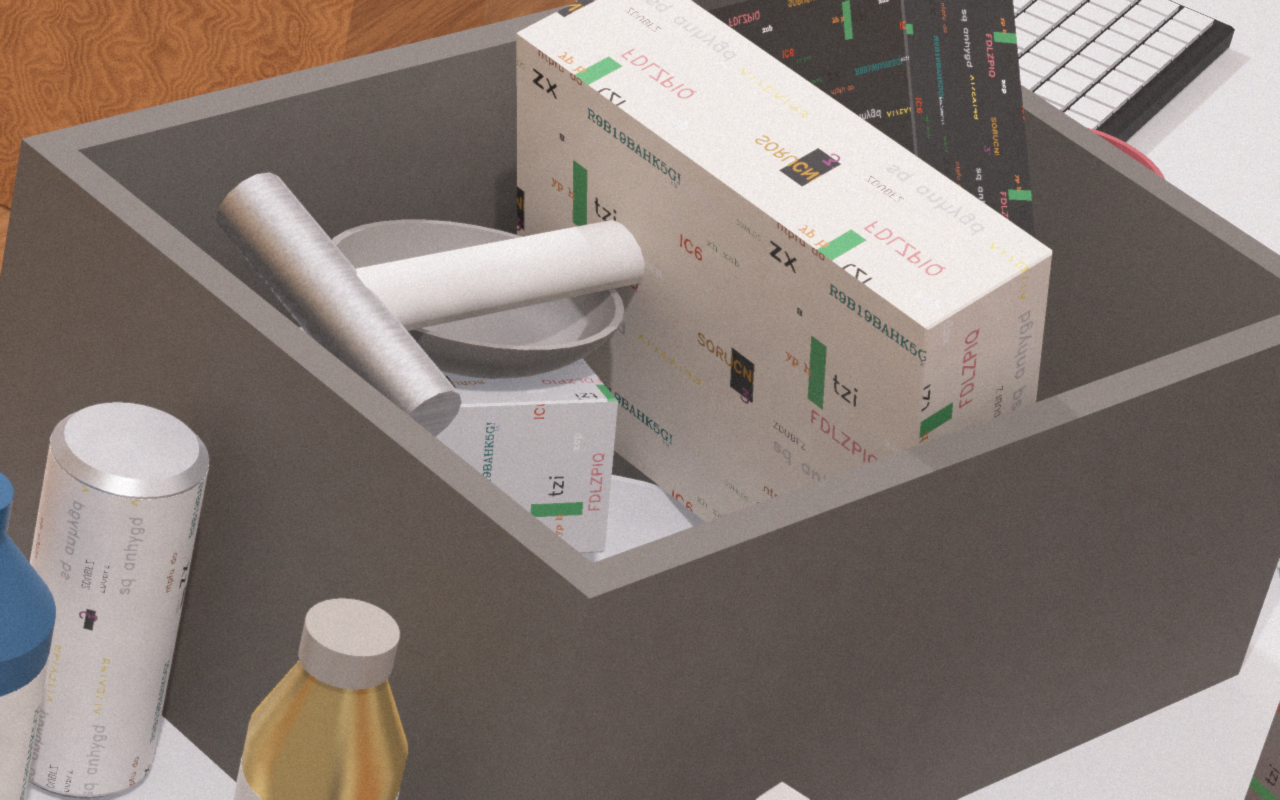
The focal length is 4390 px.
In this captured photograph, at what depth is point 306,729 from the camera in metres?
1.38

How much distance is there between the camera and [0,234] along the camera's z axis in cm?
299.1

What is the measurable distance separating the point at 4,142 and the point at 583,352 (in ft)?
4.94

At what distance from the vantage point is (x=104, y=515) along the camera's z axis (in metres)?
1.44

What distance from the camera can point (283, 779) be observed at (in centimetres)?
137.9

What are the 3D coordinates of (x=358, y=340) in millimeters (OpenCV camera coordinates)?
(-95, -20, 1481)

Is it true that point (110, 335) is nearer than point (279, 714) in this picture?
No

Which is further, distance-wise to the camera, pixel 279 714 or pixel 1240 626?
pixel 1240 626

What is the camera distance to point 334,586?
1465mm

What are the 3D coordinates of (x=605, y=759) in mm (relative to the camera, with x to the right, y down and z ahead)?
(-11, 117, 1428)

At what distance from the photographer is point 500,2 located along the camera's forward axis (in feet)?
11.26

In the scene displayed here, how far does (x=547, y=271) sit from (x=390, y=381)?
106 millimetres

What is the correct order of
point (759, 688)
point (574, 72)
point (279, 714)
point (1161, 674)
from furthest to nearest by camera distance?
point (1161, 674) → point (574, 72) → point (759, 688) → point (279, 714)

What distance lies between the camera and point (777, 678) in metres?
1.48

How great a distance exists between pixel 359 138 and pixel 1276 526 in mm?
379

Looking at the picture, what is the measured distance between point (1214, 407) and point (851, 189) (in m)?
0.17

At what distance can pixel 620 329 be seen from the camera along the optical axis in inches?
64.01

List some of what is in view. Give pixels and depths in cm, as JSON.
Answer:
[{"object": "can", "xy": [112, 589], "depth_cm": 145.5}, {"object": "box", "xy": [766, 258], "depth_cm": 152.9}]
